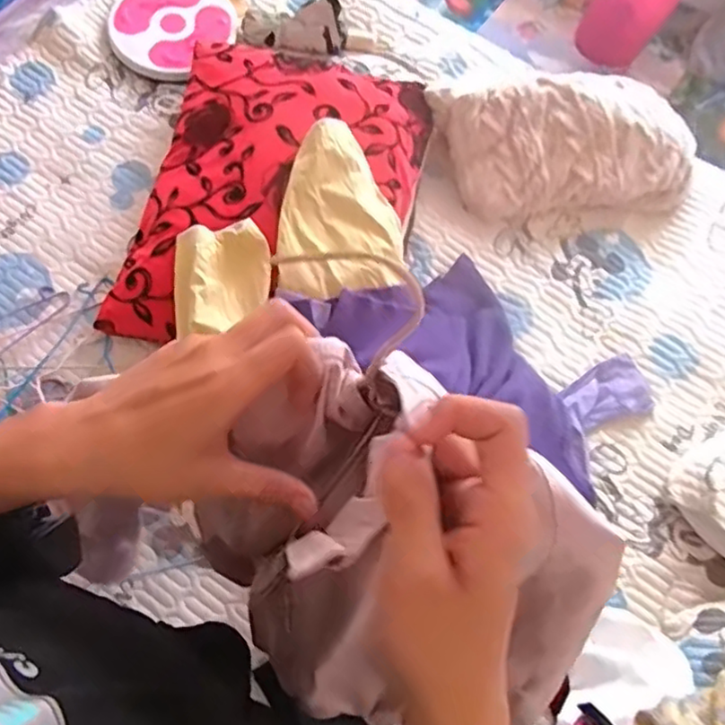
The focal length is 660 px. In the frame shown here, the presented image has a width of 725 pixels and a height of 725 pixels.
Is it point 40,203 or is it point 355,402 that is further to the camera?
point 40,203

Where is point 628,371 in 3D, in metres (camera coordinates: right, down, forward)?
(0.425, 0.016, 1.186)

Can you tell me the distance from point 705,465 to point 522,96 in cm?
68.0

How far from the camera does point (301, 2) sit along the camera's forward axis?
1.39 metres

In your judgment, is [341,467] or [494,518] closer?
[494,518]

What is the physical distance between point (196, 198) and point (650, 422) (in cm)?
81.4

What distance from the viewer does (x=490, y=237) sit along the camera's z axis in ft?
4.12

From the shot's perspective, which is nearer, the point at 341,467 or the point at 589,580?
the point at 341,467

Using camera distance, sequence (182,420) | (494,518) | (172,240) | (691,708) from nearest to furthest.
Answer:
(494,518) < (182,420) < (691,708) < (172,240)

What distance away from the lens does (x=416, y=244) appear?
121.8 centimetres

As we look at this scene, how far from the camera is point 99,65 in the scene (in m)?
1.24

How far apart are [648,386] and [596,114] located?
47.9cm

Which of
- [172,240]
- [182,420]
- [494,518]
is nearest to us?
[494,518]

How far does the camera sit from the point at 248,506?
1.342ft

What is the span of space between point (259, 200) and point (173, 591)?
1.991ft

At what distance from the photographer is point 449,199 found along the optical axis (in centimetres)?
126.6

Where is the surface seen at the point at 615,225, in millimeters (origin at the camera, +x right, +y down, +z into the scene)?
(442, -246, 1304)

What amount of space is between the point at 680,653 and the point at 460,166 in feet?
2.78

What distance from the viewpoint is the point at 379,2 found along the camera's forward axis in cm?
141.2

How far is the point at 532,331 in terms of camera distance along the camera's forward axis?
3.917 ft

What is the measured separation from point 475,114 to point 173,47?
1.946ft

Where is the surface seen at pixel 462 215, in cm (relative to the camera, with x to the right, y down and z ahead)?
(16.9, -26.5, 126.2)

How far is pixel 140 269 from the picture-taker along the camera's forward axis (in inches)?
39.91
